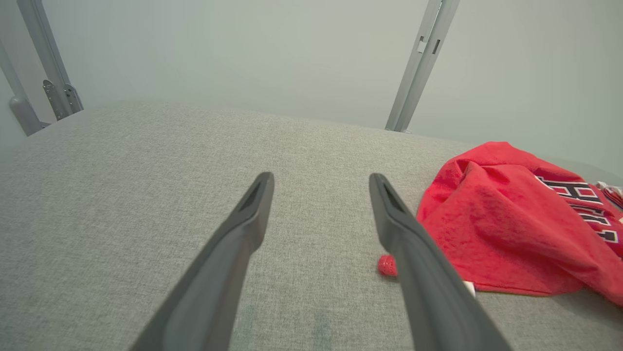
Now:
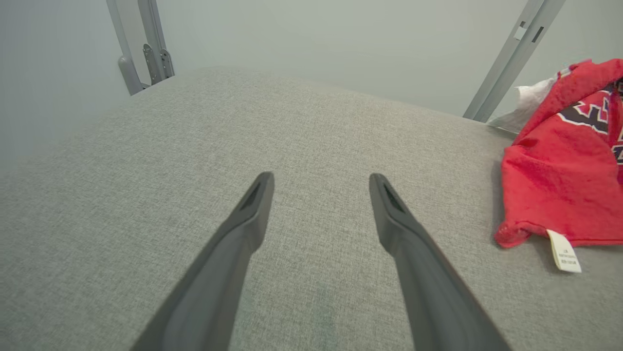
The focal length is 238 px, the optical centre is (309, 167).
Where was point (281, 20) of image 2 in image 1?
[196, 46]
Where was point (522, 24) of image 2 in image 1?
[421, 39]
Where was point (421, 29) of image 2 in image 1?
[335, 48]
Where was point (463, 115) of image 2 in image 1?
[386, 124]
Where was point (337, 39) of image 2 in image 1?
[256, 62]
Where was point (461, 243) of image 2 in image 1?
[364, 265]
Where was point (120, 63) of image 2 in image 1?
[12, 105]
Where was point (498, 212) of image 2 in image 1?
hidden
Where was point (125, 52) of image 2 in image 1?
[18, 92]
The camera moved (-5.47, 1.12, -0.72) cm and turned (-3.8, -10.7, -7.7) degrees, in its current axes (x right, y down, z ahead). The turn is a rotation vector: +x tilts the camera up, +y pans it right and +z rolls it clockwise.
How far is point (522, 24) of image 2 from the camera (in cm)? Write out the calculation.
Same point in image 1: (421, 39)
Lens distortion: too large to triangulate
Depth by eye ≈ 51.2 cm
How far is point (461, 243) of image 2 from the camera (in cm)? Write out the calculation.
Same point in image 1: (364, 265)
Lens distortion: small
Without the rotation = (364, 265) rotated by (3.8, 10.7, 7.7) degrees = (398, 262)
Shift in x = 398 − 461 = -63 px
Pixels from centre = 398 − 309 = 89 px
Depth = (focal length × move right − pixels from centre × move ahead) ÷ shift = (238 × (-5.47) − 89 × (-0.72)) ÷ (-63) = (-1301.86 − (-64.08)) ÷ (-63) = -1237.78 ÷ (-63) = 19.6 cm
